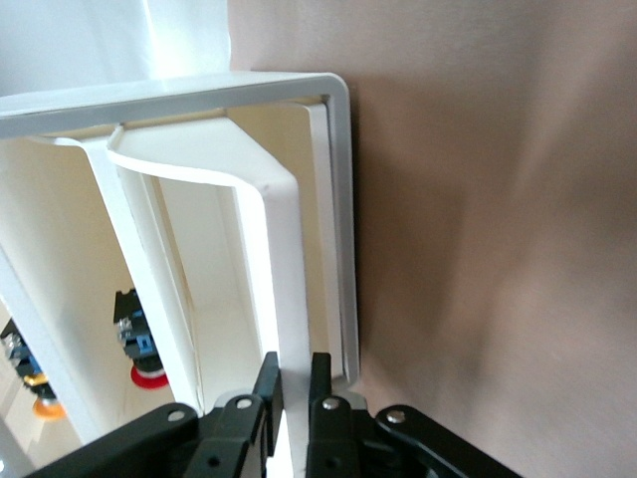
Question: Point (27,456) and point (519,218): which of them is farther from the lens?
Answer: Point (27,456)

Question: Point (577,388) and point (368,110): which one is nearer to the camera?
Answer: Point (577,388)

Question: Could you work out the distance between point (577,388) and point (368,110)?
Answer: 19cm

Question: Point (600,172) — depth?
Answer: 12cm

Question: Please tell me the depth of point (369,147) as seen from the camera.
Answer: 26cm

